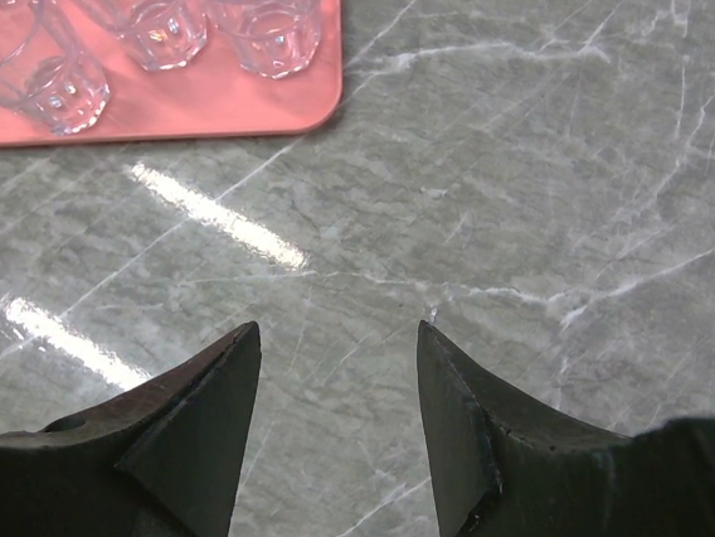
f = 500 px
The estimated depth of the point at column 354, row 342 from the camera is 13 inches.
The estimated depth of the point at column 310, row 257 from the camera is 13 inches.
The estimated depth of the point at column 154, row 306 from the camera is 13 inches.
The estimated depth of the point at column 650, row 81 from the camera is 14 inches.
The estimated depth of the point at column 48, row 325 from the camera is 13 inches.
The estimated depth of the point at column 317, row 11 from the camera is 15 inches.
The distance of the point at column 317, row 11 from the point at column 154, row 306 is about 10 inches.
